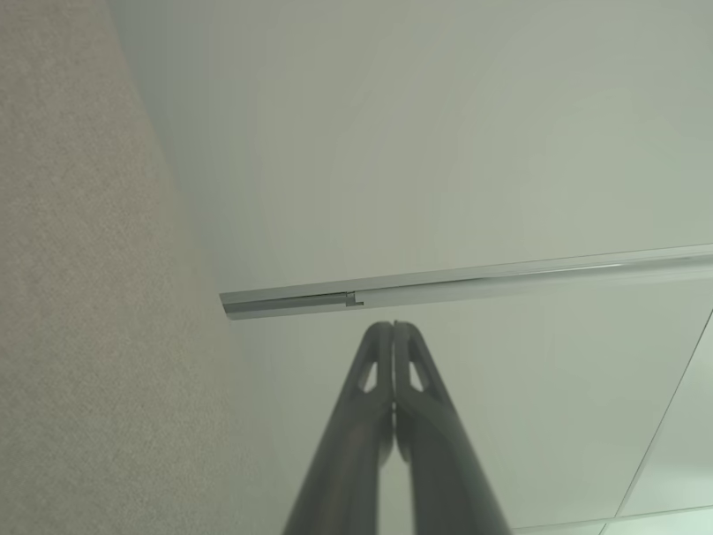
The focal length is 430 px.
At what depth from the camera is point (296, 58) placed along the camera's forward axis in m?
0.622

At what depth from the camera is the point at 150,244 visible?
1.125ft

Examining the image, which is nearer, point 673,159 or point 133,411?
point 133,411

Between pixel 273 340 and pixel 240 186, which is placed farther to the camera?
pixel 273 340

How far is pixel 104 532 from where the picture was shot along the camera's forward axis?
9.16 inches

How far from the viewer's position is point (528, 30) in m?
0.607

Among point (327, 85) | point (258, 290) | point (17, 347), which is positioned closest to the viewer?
point (17, 347)

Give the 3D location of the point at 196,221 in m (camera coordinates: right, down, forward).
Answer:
(-0.257, -0.074, 0.735)

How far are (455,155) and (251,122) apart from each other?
317 millimetres

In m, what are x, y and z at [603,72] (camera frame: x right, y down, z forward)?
(0.368, -0.292, 0.628)

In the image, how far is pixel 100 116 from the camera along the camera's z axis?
1.010 feet

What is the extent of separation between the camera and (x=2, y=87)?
22.4 centimetres

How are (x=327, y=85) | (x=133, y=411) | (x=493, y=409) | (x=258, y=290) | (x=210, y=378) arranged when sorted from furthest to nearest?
(x=493, y=409), (x=258, y=290), (x=327, y=85), (x=210, y=378), (x=133, y=411)

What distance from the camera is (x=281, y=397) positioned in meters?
0.974

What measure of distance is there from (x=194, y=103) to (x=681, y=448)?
1465 millimetres

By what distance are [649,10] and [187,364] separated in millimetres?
734

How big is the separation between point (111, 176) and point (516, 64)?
1.850 feet

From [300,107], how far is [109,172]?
397mm

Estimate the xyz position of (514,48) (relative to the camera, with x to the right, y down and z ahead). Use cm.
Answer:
(22.8, -31.5, 62.0)

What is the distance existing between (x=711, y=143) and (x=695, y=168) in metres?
0.044

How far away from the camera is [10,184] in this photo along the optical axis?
21.7cm

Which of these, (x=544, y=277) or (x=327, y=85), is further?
(x=544, y=277)

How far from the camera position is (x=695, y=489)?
1173 millimetres
